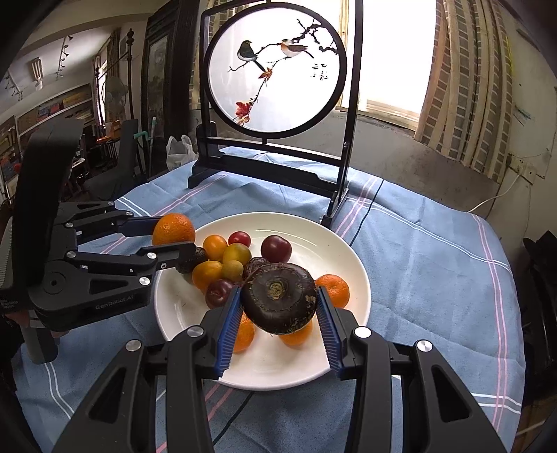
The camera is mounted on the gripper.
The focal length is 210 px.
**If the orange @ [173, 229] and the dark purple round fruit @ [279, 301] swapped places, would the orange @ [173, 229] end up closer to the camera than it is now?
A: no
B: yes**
B: yes

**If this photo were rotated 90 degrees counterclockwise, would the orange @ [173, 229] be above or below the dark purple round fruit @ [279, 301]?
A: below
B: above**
A: below

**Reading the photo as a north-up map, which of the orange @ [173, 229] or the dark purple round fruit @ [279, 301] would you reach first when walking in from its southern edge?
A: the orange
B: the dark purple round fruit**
B: the dark purple round fruit

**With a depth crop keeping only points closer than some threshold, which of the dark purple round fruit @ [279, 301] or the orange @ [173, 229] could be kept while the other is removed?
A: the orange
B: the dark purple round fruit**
B: the dark purple round fruit

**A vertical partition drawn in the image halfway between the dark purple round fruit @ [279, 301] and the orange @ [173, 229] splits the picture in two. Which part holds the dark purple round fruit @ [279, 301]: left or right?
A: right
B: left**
A: right

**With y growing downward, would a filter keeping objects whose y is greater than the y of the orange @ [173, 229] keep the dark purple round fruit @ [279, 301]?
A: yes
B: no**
A: yes

